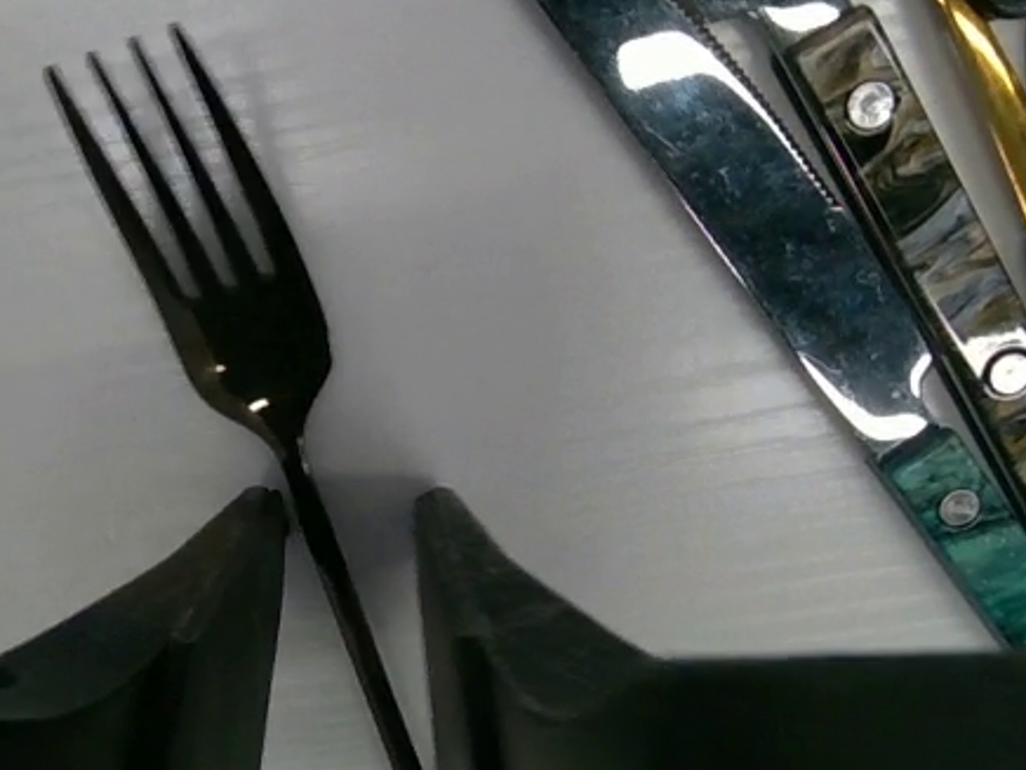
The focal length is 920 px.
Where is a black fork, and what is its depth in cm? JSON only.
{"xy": [245, 326], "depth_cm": 13.9}
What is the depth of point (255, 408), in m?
0.143
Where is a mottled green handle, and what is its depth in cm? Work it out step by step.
Position in the image: (930, 472)
Edges: (954, 575), (1024, 527)
Size in the image = √((1024 − 954)² + (575 − 527)²) = 85 px
Real size ≈ 1.3 cm
Depth = focal length × real size / size in the image = 920 × 1.3 / 85 = 14.1 cm
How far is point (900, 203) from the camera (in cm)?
12.9
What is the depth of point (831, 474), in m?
0.148
